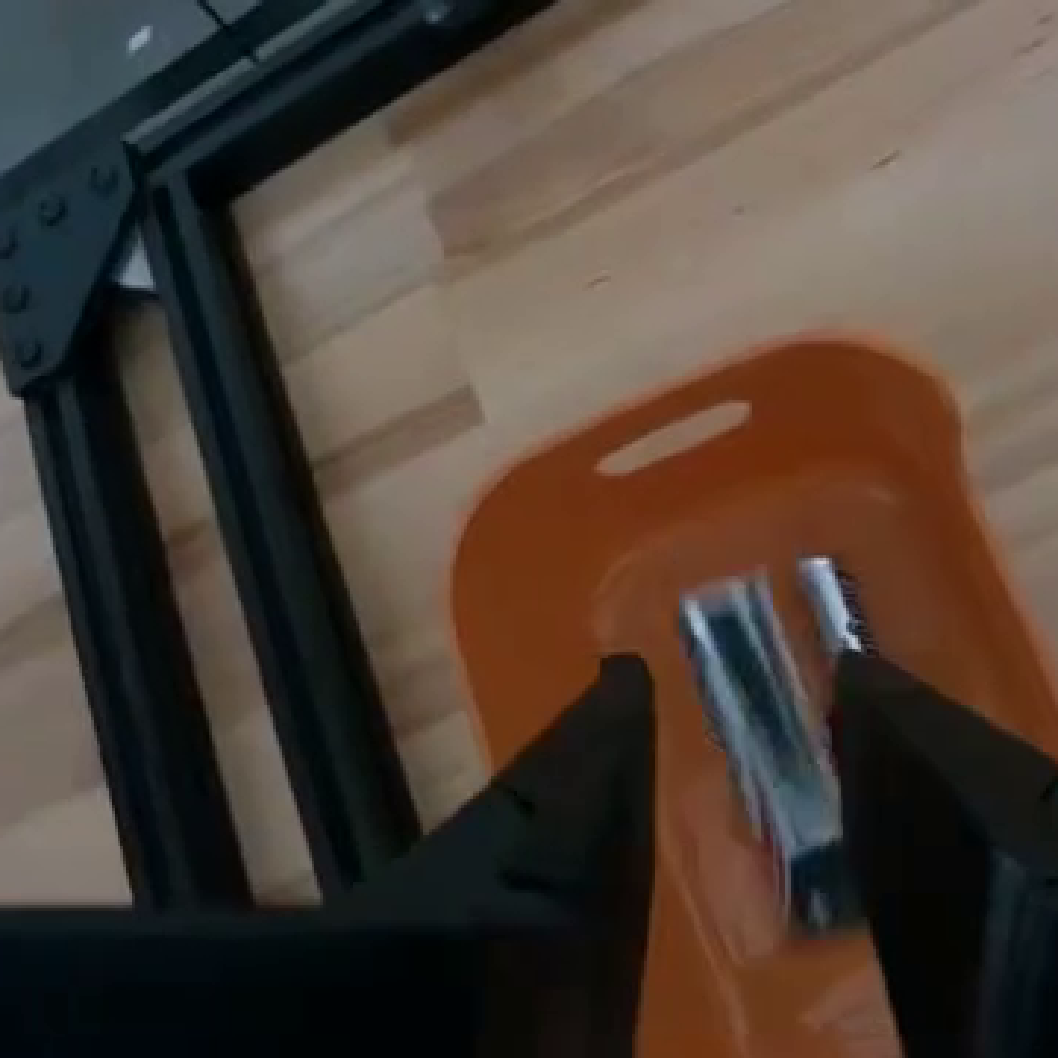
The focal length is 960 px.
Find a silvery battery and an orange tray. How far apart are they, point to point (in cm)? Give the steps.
Silvery battery: pixel (756, 733), depth ≈ 21.8 cm
Orange tray: pixel (545, 589), depth ≈ 22.0 cm
Difference in the image plane ≈ 5.9 cm
Depth difference = 22.0 - 21.8 = 0.2 cm
Straight-line distance = √(difference in the image plane² + depth difference²) = √(5.9² + 0.2²) = 5.9 cm
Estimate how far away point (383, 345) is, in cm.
27.3
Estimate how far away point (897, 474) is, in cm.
21.8
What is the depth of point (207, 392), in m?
0.266
